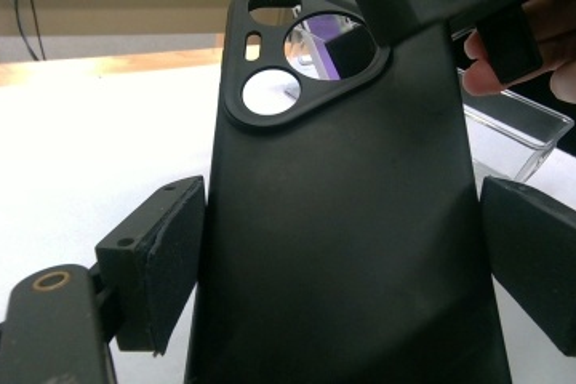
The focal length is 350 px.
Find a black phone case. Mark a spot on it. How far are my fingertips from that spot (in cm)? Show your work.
Where the fingertips would meet: at (336, 198), depth ≈ 11.2 cm
Black phone case: at (346, 292), depth ≈ 7.8 cm
Ahead = object depth - fingertip depth = 7.8 - 11.2 = -3.4 cm
Right of the fingertips ≈ -0.1 cm
Down from the fingertips ≈ 2.0 cm
Total distance = sqrt(ahead^2 + right^2 + down^2) = sqrt((-3.4)^2 + (-0.1)^2 + 2.0^2) = 3.9 cm
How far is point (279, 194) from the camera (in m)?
0.085
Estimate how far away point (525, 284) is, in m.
0.075
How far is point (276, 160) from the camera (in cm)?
8.8
